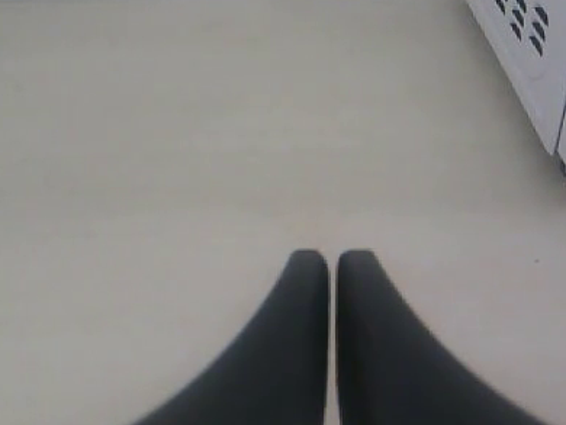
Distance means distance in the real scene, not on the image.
Input: Measure the spot at column 275, row 196 to the spot at column 9, row 10, straight line. Tell me briefly.
Output: Best guess: 36.7 centimeters.
Input: Report the depth value at the spot at column 446, row 150. Answer in a sentence.
Output: Its depth is about 45.4 centimeters.
Input: what is distance of the spot at column 193, row 19 to the camera
Tell me briefly.
Output: Around 62.0 centimeters.
Input: I'd like to know the distance between the spot at column 428, row 70 and the spot at column 74, row 122. Tell me briefly.
Output: Best guess: 26.1 centimeters.
Input: What is the distance between the camera and the spot at column 74, row 122? Tell me briefly.
Output: Close to 50.0 centimeters.
